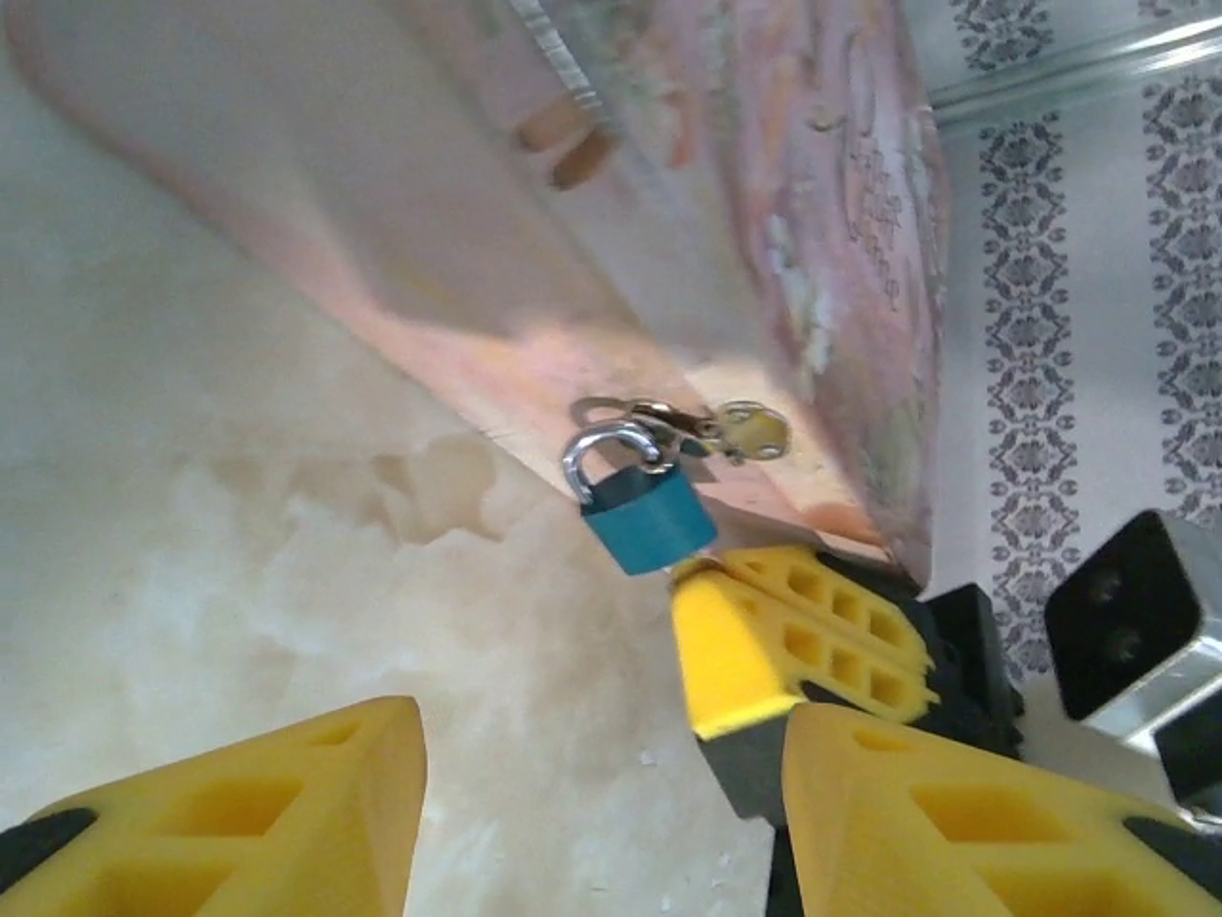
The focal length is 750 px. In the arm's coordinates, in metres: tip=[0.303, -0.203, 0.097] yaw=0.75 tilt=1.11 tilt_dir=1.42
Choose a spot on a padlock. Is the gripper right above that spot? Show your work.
Padlock: at (646, 512)
Spot straight below the gripper: (230, 680)
Offset right in the picture: about 0.061 m
Offset up in the picture: about 0.033 m
Picture right, in the arm's axes = (cos(yaw), sin(yaw)) = (cos(0.75), sin(0.75)) = (0.732, 0.682)
Picture up, in the arm's axes = (-sin(yaw), cos(yaw)) = (-0.682, 0.732)
Move = offset right * picture right + offset up * picture up = 0.061 * (0.732, 0.682) + 0.033 * (-0.682, 0.732) = (0.022, 0.066) m
Goal = tip + move = (0.303, -0.203) + (0.022, 0.066) = (0.325, -0.137) m
Length of the move = sqrt(0.022^2 + 0.066^2) = 0.070 m
Lined up (within 0.02 m)? 0.070 >= 0.02, so no
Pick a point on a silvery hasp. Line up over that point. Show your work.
Silvery hasp: at (659, 417)
Spot straight below the gripper: (230, 680)
Offset right in the picture: about 0.051 m
Offset up in the picture: about 0.052 m
Picture right, in the arm's axes = (cos(yaw), sin(yaw)) = (cos(0.75), sin(0.75)) = (0.732, 0.682)
Picture up, in the arm's axes = (-sin(yaw), cos(yaw)) = (-0.682, 0.732)
Move = offset right * picture right + offset up * picture up = 0.051 * (0.732, 0.682) + 0.052 * (-0.682, 0.732) = (0.002, 0.073) m
Goal = tip + move = (0.303, -0.203) + (0.002, 0.073) = (0.305, -0.130) m
Length of the move = sqrt(0.002^2 + 0.073^2) = 0.073 m
Lined up before the move (within 0.02 m)? 0.073 >= 0.02, so no
